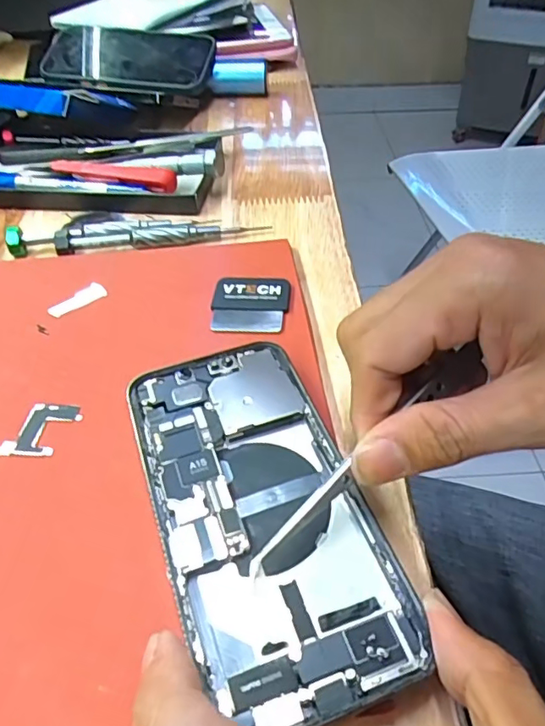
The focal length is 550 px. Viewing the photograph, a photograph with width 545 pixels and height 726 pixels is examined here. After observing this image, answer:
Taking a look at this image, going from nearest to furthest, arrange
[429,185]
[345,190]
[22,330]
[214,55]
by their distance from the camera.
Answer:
[22,330], [214,55], [429,185], [345,190]

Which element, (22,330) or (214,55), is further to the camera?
(214,55)

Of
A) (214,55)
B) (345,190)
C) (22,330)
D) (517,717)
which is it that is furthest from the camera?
(345,190)

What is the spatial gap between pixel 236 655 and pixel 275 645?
12mm

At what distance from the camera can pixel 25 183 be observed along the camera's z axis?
1.222 feet

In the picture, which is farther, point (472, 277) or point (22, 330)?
point (22, 330)

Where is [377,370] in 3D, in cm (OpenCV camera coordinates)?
(3.6, 0.2, 18.8)

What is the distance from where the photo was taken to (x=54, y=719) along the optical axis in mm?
159

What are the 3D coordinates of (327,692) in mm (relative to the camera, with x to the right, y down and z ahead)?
(16, 95, 159)

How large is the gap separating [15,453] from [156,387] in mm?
62

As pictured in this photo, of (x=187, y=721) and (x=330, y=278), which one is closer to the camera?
(x=187, y=721)

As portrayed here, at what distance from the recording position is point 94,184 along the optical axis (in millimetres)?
369

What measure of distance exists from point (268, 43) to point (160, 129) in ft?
0.56

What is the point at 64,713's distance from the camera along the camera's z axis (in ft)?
0.52

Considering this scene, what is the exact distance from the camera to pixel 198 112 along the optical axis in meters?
0.47

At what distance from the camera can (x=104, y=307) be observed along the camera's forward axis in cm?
29.1

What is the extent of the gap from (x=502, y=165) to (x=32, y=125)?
2.779 ft

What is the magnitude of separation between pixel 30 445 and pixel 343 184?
169.4 cm

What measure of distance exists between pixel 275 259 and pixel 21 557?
199 mm

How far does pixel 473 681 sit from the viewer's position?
0.478 feet

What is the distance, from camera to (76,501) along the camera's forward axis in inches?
8.24

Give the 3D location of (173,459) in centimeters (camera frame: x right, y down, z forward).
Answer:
(-3.8, 3.7, 21.1)

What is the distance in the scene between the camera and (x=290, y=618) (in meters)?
0.17
